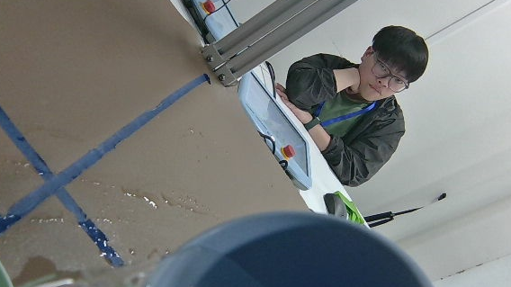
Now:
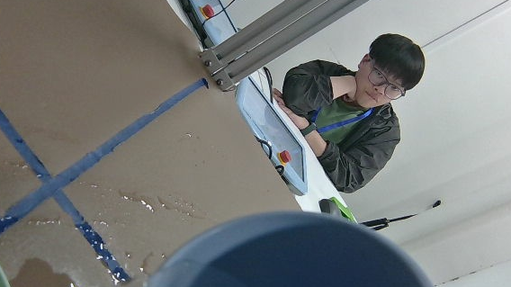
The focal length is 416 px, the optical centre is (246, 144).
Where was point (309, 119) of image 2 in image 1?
[313, 113]
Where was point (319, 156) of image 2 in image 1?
[323, 151]
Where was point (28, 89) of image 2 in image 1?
[28, 87]
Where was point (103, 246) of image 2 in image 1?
[106, 243]
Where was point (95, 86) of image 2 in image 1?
[96, 83]
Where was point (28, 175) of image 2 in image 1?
[30, 174]
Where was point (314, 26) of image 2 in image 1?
[316, 19]
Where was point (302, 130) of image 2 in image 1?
[306, 124]
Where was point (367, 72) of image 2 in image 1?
[370, 65]
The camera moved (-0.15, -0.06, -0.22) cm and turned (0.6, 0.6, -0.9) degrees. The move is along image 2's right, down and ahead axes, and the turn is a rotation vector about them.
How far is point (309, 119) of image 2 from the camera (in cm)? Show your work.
Same point in image 1: (313, 113)
Lens distortion: small
Corrected for the turn = (313, 113) rotated by (-0.6, -0.6, 0.9) degrees = (309, 118)
Parallax in y = 118 − 119 = -1 px, too small to triangulate
Depth ≈ 142.6 cm
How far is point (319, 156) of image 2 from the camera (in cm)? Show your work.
Same point in image 1: (323, 151)
Lens distortion: small
Corrected for the turn = (323, 151) rotated by (-0.6, -0.6, 0.9) degrees = (318, 157)
Parallax in x = 318 − 319 = -1 px, too small to triangulate
Depth ≈ 139.3 cm
